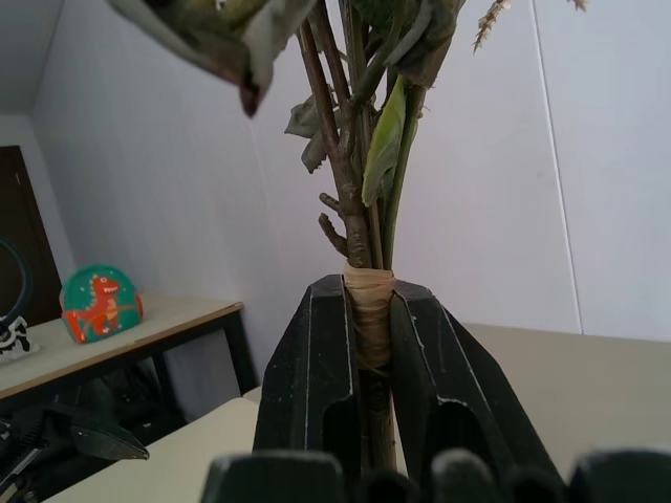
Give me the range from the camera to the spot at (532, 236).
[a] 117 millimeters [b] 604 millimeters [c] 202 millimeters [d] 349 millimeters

b

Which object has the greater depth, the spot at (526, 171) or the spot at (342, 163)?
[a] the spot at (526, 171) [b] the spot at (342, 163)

a

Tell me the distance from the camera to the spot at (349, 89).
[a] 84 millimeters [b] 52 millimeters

a

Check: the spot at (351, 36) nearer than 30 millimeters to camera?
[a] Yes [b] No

b

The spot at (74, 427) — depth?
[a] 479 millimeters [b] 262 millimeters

b

